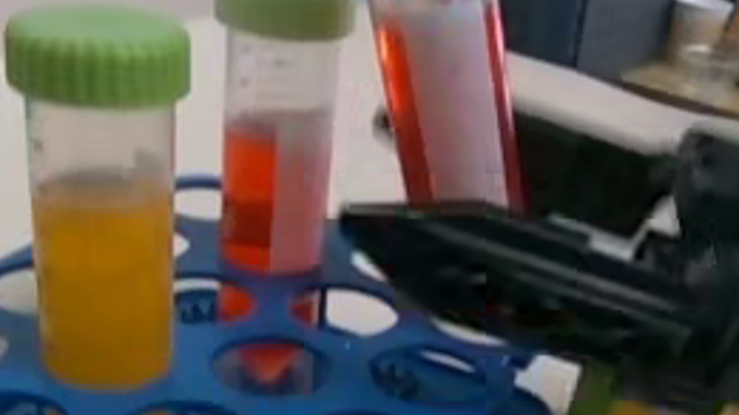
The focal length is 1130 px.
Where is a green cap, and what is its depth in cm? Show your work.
Location: (72, 55)
Edges: (7, 56), (189, 56)
Size in pixels = 189 - 7 = 182 px
True size ~ 3.4 cm
Depth = focal length * true size / size in pixels = 1130 * 3.4 / 182 = 21.1 cm
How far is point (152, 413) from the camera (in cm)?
24.6
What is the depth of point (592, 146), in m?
0.296
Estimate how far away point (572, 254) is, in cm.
26.0
